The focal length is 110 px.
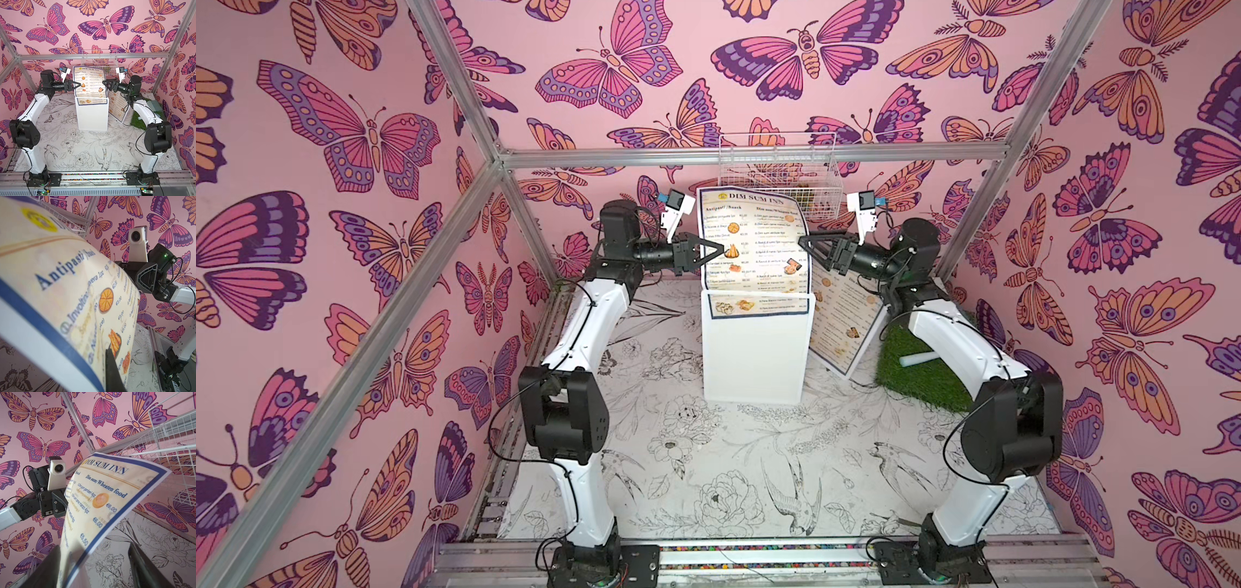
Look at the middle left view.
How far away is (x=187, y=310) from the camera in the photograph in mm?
721

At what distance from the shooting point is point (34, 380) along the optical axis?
35.8cm

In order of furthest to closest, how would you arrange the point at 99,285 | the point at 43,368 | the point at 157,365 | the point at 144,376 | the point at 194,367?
the point at 194,367 → the point at 157,365 → the point at 144,376 → the point at 99,285 → the point at 43,368

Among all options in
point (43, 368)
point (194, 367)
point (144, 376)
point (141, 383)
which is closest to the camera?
point (43, 368)

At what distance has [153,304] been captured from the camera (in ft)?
2.539

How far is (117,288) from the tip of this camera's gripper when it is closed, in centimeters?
6.9

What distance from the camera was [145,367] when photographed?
0.562 meters

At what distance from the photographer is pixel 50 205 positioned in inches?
14.60

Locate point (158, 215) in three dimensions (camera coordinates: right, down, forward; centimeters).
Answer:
(33.3, -40.6, 57.5)

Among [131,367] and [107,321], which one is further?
[131,367]

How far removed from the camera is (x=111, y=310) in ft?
0.395

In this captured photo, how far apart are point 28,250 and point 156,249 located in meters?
0.341

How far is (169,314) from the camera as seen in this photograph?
767mm

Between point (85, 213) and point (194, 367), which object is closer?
point (85, 213)

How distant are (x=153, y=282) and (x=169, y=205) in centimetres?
57.3

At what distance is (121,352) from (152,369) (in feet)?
2.002

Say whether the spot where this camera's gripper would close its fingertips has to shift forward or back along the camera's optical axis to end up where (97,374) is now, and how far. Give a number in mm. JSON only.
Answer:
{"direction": "back", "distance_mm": 33}

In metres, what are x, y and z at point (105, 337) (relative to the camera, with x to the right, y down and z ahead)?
(0.007, 0.038, 0.101)

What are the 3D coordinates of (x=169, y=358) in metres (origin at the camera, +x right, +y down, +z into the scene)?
(0.365, 0.307, 0.536)

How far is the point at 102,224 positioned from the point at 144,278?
1.863ft

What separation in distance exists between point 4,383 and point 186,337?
667 mm

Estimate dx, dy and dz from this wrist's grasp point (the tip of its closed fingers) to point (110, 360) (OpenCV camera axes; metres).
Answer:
(0.001, -0.006, -0.020)

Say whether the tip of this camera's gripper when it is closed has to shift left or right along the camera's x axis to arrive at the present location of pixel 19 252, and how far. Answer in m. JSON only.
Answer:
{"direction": "left", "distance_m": 0.041}

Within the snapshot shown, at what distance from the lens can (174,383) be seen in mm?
554

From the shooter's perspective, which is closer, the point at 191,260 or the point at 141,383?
the point at 141,383

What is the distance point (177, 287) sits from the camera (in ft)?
1.092

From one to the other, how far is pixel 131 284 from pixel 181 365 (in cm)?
57.7
